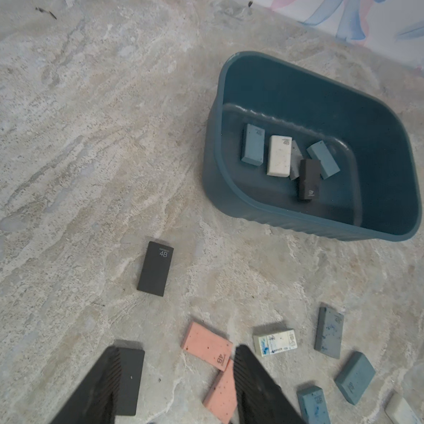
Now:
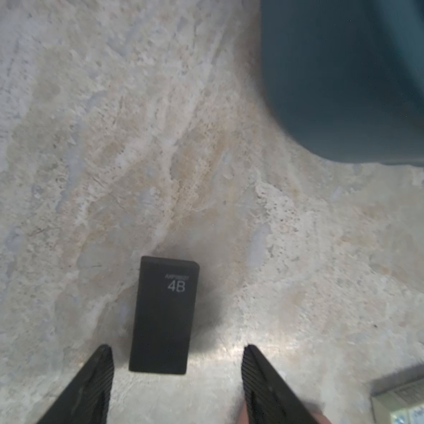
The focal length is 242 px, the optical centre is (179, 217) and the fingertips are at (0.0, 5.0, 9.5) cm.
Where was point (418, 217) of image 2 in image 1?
[269, 248]
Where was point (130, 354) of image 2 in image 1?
[137, 285]
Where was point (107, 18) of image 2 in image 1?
[148, 153]
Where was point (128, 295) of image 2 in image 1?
[140, 259]
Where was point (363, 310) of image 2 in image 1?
[246, 287]
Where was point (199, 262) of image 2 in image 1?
[173, 248]
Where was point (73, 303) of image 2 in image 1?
[115, 258]
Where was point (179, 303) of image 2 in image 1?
[163, 262]
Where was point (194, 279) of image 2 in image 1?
[171, 253]
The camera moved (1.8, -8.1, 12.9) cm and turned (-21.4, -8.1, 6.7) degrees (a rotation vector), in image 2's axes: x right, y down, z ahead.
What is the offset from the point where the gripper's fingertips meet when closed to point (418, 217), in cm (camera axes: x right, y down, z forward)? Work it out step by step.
Match in image 1: (269, 248)
Lens distortion: small
Without the rotation = (269, 248) rotated by (21.4, 8.1, -6.7) degrees = (312, 141)
Shift in x = 312 - 418 = -106 px
Pixels from centre = 312 - 179 = 133 px
Depth = (focal length * move right - pixels from centre * move ahead) / shift = (242 * 1.8 - 133 * 12.9) / (-106) = (435.6 - 1715.7) / (-106) = -1280.1 / (-106) = 12.1 cm
Right of the camera = (x - centre x) * depth / focal length = (418 - 179) * 12.1 / 242 = 12.0 cm
Down from the camera = (y - centre y) * depth / focal length = (217 - 217) * 12.1 / 242 = 0.0 cm
Offset = (right, down, depth) - fingertips = (12.0, 0.0, 12.1) - (0.0, 5.0, 9.5) = (12.0, -5.0, 2.6) cm
Between the fingers? no
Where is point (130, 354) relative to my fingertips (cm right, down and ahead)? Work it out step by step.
Match in image 1: (137, 285)
Lens distortion: small
Without the rotation = (137, 285) rotated by (21.4, 8.1, -6.7) degrees = (175, 195)
Shift in y = 195 - 354 = -159 px
Pixels from centre = 195 - 217 = -22 px
Depth = (focal length * move down - pixels from centre * move ahead) / shift = (242 * (-8.1) - (-22) * 12.9) / (-159) = (-1960.2 - (-283.8)) / (-159) = -1676.4 / (-159) = 10.5 cm
Right of the camera ≈ -2.1 cm
Down from the camera ≈ 5.5 cm
Offset = (right, down, depth) - fingertips = (-2.1, 5.5, 10.5) - (0.0, 5.0, 9.5) = (-2.1, 0.5, 1.0) cm
Between the fingers? maybe
